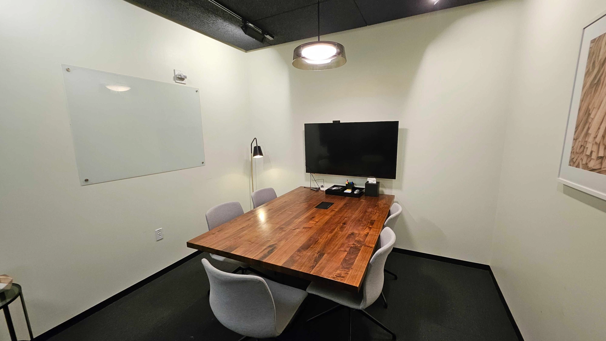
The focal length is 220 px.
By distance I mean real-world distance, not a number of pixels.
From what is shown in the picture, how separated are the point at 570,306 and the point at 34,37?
3651mm

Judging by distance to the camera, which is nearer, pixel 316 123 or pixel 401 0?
pixel 401 0

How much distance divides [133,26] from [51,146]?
4.28 ft

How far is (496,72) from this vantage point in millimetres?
2117

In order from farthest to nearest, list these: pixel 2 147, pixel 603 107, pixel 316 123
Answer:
pixel 316 123 > pixel 2 147 > pixel 603 107

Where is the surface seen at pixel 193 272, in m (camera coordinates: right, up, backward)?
(-1.25, -1.16, -2.48)

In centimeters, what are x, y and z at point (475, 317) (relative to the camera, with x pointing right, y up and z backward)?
(142, -121, -180)

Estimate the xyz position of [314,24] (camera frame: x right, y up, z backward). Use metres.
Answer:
(0.14, 1.70, -2.54)

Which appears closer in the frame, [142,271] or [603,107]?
[603,107]

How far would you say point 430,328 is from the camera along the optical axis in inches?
66.9

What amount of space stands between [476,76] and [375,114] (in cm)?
102

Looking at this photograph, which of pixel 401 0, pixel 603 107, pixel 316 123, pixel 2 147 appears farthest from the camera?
pixel 316 123

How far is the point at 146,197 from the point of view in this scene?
2271 millimetres

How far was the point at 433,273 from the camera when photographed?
2371 mm

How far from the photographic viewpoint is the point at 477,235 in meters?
2.38

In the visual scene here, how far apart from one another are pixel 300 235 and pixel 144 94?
2.09m

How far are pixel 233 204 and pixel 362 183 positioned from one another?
1632 mm

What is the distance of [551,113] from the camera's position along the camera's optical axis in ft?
4.46

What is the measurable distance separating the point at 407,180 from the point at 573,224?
1525mm

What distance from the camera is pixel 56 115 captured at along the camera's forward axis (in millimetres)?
1672

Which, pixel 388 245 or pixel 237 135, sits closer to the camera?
pixel 388 245

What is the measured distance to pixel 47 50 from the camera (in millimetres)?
1613

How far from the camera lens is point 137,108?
7.02 feet
